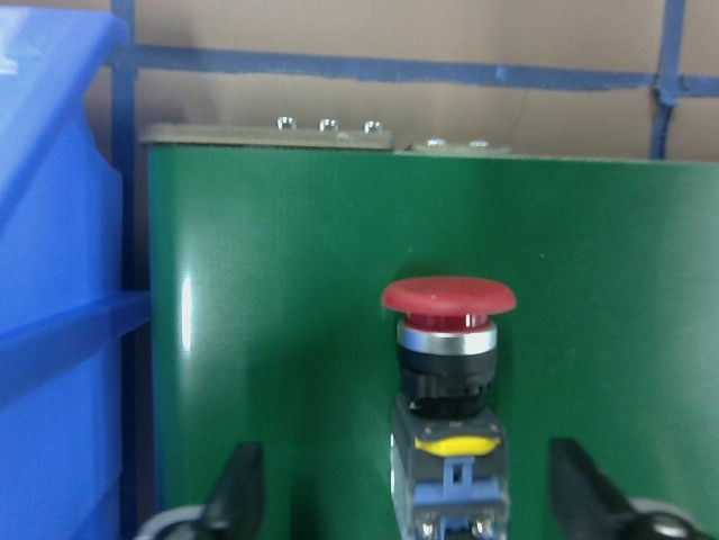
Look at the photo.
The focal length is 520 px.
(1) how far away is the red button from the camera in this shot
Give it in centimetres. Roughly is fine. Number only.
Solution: 15
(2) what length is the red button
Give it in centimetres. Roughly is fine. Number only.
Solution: 4
